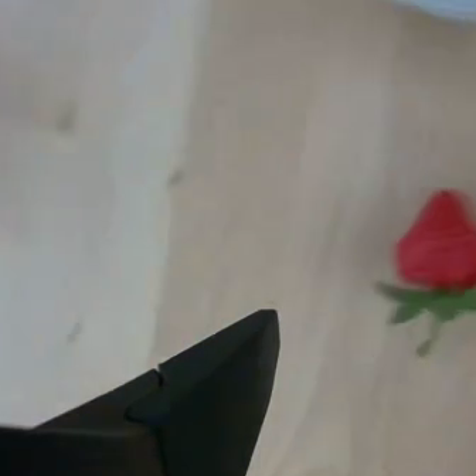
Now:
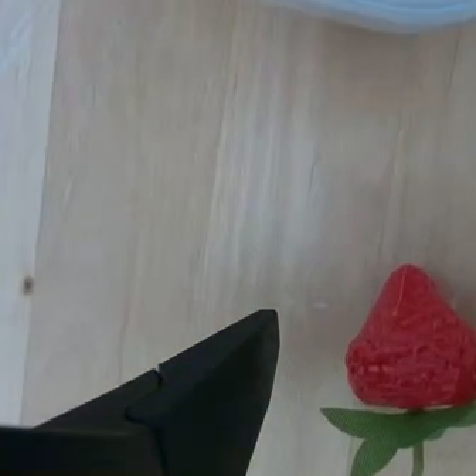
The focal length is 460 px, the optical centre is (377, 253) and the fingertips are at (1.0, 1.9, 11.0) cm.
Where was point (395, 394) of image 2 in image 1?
[425, 275]
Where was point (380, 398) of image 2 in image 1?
[414, 277]
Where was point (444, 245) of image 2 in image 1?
[472, 180]
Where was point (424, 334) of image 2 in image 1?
[448, 239]
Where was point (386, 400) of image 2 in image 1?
[417, 279]
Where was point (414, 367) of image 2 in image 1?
[439, 259]
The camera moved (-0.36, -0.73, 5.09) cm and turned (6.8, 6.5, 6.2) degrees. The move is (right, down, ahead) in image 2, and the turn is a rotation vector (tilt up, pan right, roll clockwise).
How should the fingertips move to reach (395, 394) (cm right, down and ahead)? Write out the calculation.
Same point in image 1: (425, 275)
Lens distortion: small
With the camera's turn undone = (425, 275) rotated by (-6.8, -6.5, -6.2) degrees = (378, 327)
Disparity in y = 327 - 394 = -67 px
Pixels from centre = 327 - 253 = 74 px
Depth = (focal length * move down - pixels from centre * move ahead) / disparity = (460 * (-0.73) - 74 * 5.09) / (-67) = (-335.8 - 376.66) / (-67) = -712.46 / (-67) = 10.6 cm
Right of the camera = (x - centre x) * depth / focal length = (395 - 377) * 10.6 / 460 = 0.4 cm
Down from the camera = (y - centre y) * depth / focal length = (394 - 253) * 10.6 / 460 = 3.2 cm
Offset = (right, down, depth) - fingertips = (0.4, 3.2, 10.6) - (1.0, 1.9, 11.0) = (-0.6, 1.3, -0.4) cm
Is that point where the fingertips would close? maybe
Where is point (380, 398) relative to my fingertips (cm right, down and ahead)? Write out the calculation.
Same point in image 1: (414, 277)
Lens distortion: small
With the camera's turn undone = (414, 277) rotated by (-6.8, -6.5, -6.2) degrees = (367, 331)
Disparity in y = 331 - 398 = -67 px
Pixels from centre = 331 - 253 = 78 px
Depth = (focal length * move down - pixels from centre * move ahead) / disparity = (460 * (-0.73) - 78 * 5.09) / (-67) = (-335.8 - 397.02) / (-67) = -732.82 / (-67) = 10.9 cm
Right of the camera = (x - centre x) * depth / focal length = (380 - 377) * 10.9 / 460 = 0.1 cm
Down from the camera = (y - centre y) * depth / focal length = (398 - 253) * 10.9 / 460 = 3.4 cm
Offset = (right, down, depth) - fingertips = (0.1, 3.4, 10.9) - (1.0, 1.9, 11.0) = (-0.9, 1.5, -0.1) cm
Is that point where the fingertips would close? maybe
